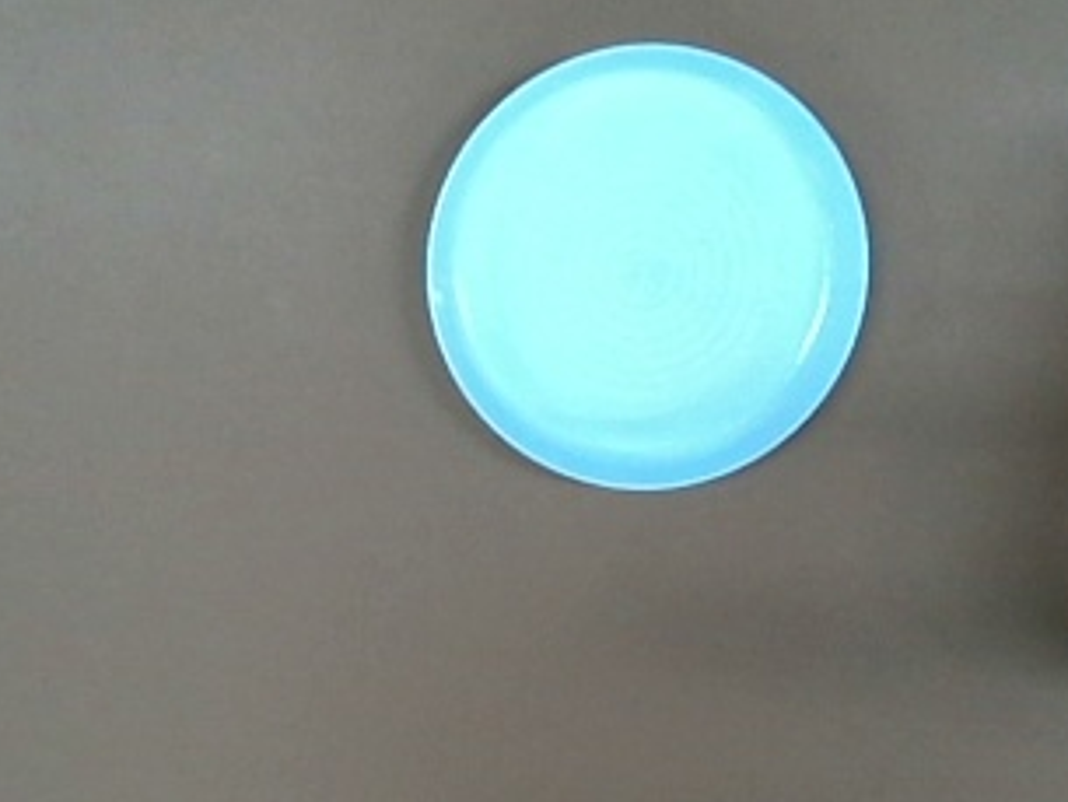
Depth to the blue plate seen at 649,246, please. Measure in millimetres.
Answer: The distance from the camera to the blue plate seen at 649,246 is 582 mm.
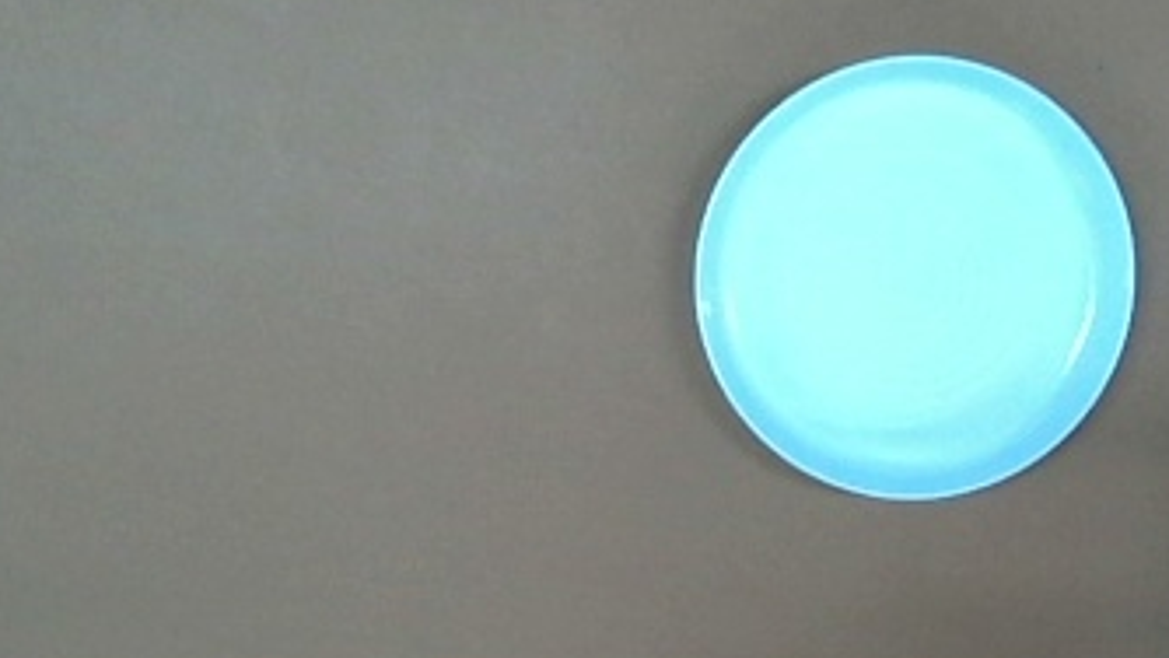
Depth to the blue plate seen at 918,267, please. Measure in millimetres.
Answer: The distance from the camera to the blue plate seen at 918,267 is 585 mm.
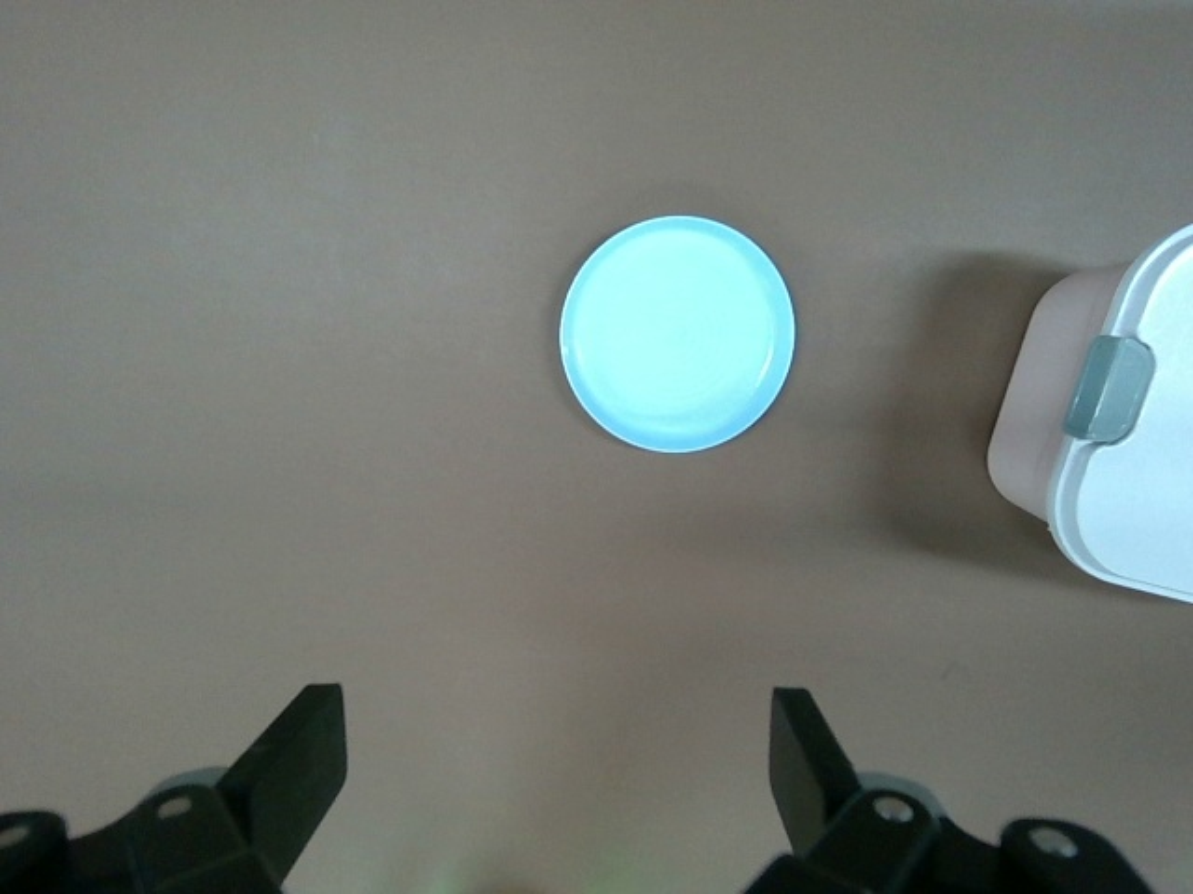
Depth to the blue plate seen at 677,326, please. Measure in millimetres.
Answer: The distance from the camera to the blue plate seen at 677,326 is 584 mm.
